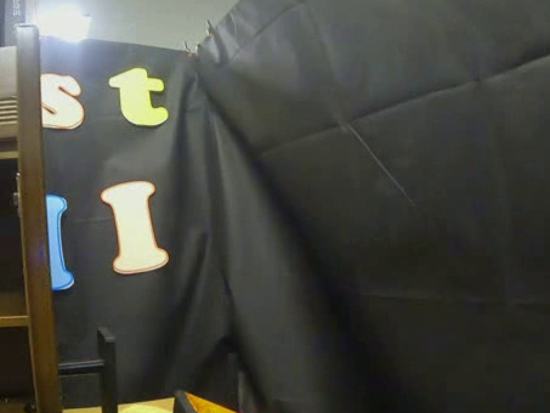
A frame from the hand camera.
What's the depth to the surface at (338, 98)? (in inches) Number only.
32.9

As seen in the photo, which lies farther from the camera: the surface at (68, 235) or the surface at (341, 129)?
surface at (68, 235)

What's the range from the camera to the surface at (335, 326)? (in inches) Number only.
35.1

